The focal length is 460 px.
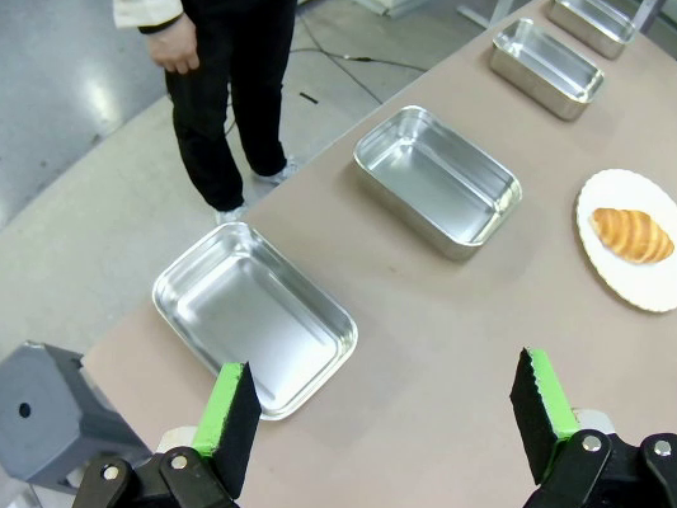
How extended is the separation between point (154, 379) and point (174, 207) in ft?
3.679

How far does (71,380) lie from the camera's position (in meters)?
0.612

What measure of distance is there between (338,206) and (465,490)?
0.352 metres

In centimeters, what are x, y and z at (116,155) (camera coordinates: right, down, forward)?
(-83.4, -36.9, 155.9)

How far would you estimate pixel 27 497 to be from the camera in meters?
1.006

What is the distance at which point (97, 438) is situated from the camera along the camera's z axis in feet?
1.992

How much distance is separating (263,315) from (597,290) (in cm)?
41.6

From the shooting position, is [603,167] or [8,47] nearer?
[603,167]

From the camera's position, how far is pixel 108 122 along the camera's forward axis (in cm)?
164.0

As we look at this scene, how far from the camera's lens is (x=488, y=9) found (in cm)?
226.0

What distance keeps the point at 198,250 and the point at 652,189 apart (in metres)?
0.654

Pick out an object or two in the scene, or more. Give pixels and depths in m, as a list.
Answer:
- croissant (630, 234): 0.523 m
- grey stool (47, 412): 0.552 m

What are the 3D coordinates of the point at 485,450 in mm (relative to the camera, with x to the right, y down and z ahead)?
(152, 205, 431)

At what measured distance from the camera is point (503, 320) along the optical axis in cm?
49.9

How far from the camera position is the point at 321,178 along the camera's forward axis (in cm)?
56.4

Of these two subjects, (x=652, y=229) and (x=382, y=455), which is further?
(x=652, y=229)

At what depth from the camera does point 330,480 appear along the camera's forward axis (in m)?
0.411

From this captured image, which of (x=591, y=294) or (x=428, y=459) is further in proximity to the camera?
(x=591, y=294)
